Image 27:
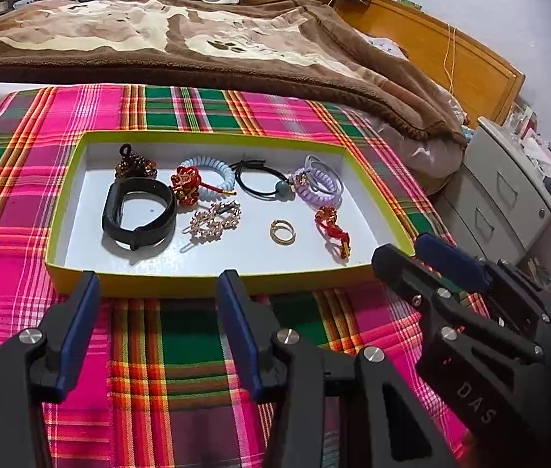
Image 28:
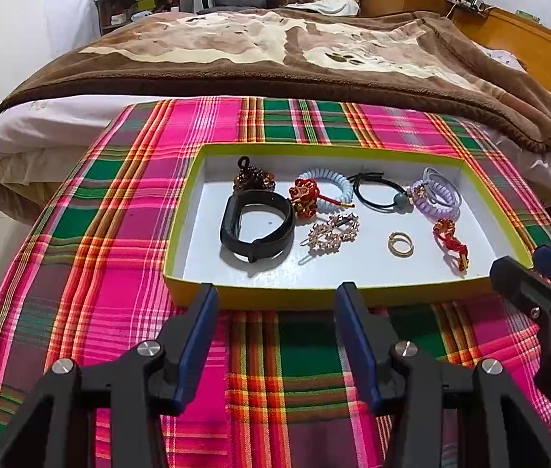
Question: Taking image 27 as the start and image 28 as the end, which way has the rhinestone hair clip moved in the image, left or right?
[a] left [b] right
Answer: b

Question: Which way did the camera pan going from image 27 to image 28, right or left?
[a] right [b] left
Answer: b

